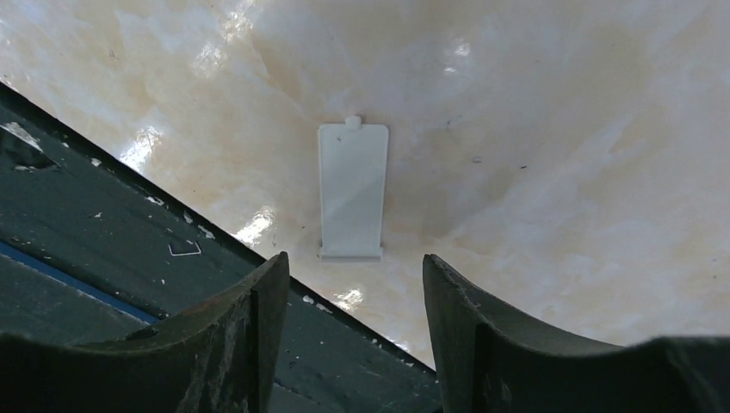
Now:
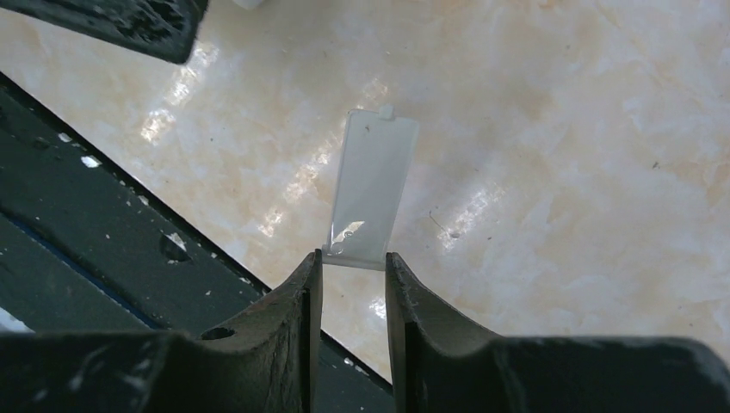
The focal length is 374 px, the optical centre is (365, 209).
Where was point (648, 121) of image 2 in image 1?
out of view
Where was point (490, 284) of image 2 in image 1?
[506, 224]
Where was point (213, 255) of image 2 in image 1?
[96, 163]
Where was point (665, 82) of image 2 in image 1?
out of view
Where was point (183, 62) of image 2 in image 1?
moved
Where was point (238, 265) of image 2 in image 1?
[140, 178]
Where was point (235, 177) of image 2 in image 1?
[109, 29]
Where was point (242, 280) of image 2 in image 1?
[149, 200]
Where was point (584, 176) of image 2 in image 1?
[691, 90]
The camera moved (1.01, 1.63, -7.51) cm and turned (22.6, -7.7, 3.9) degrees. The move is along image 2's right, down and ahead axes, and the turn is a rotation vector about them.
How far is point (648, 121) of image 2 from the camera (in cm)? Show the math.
In image 1: out of view, so can't triangulate
Depth ≈ 18.0 cm
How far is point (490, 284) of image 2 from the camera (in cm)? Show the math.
In image 1: (506, 224)
Lens distortion: small
Without the rotation = (506, 224) rotated by (-22.6, 7.7, -3.9) degrees = (592, 375)
Parallax in x = 592 - 490 = 102 px
Pixels from centre = 592 - 365 = 227 px
Depth = (focal length · move right - pixels from centre · move ahead) / parallax = (374 · 1.01 - 227 · (-7.51)) / 102 = (377.74 - (-1704.77)) / 102 = 2082.51 / 102 = 20.4 cm
